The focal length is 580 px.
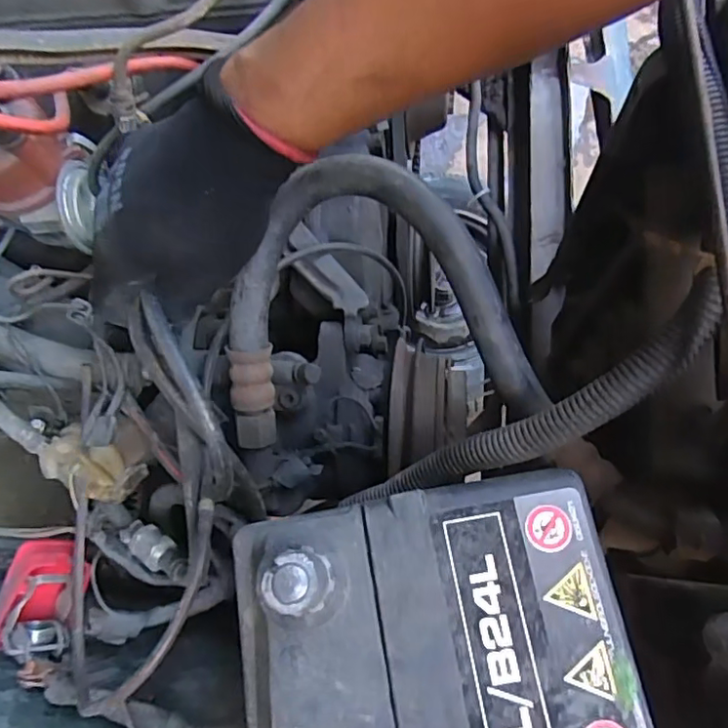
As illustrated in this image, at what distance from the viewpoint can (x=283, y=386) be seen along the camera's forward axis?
0.381 meters

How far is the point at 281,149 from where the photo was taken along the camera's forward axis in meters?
0.257

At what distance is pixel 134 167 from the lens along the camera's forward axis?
28.9 centimetres

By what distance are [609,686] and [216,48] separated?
392 millimetres

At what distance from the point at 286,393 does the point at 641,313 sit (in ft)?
0.821

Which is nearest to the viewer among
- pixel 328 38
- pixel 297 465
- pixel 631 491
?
pixel 328 38

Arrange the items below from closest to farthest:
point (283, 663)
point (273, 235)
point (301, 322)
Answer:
1. point (283, 663)
2. point (273, 235)
3. point (301, 322)

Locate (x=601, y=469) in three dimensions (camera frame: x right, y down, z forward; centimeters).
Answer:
(12.2, 5.4, 29.7)

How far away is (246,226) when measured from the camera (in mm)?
290

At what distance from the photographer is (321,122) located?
25.3 centimetres

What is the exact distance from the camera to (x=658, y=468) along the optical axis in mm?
291

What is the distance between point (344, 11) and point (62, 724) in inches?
14.90

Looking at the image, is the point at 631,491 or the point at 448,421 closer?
the point at 631,491

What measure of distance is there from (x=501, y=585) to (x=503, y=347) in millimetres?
160

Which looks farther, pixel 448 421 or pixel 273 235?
pixel 448 421

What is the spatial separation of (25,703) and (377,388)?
0.897ft

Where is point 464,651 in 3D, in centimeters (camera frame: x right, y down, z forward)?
(3.1, 8.8, 17.7)

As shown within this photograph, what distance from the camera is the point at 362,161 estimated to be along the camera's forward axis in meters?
0.309

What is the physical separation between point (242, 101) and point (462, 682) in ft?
0.779

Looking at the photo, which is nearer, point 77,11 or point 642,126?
point 642,126

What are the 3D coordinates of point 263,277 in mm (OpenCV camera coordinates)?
(-58, -50, 338)

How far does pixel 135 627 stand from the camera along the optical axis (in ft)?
1.232

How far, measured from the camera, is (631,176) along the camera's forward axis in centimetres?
36.6
